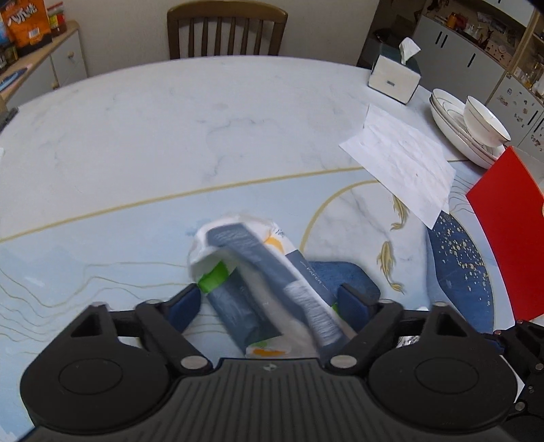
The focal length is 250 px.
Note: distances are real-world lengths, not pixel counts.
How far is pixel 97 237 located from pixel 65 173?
10.4cm

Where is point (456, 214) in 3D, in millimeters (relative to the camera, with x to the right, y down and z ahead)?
(238, -16, 262)

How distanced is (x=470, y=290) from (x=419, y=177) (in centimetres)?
15.1

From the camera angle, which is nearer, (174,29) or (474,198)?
(474,198)

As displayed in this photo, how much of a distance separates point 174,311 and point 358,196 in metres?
0.202

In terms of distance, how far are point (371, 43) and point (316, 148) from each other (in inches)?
116.91

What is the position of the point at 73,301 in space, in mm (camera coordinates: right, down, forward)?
(-151, 57, 147)

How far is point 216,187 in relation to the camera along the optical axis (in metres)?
0.222

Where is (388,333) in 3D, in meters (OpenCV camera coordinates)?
(0.040, 0.036, 0.075)

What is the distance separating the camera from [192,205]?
208 mm

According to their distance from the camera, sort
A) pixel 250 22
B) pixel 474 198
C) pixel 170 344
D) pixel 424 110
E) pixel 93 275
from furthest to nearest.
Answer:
pixel 250 22 → pixel 424 110 → pixel 474 198 → pixel 93 275 → pixel 170 344

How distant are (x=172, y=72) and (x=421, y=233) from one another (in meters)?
0.410

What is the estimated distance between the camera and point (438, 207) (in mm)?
258

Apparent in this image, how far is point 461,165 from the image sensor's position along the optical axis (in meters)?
0.332

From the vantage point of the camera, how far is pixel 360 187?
0.251 m

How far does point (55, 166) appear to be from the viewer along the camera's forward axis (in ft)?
0.678

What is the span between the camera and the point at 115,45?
2.182ft

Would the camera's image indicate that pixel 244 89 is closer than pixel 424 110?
Yes

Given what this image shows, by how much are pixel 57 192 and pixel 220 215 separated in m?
0.179

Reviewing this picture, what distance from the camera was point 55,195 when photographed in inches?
7.44

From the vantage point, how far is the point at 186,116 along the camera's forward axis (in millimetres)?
270

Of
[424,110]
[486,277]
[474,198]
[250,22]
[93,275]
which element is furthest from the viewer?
[250,22]

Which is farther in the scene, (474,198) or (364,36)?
(364,36)
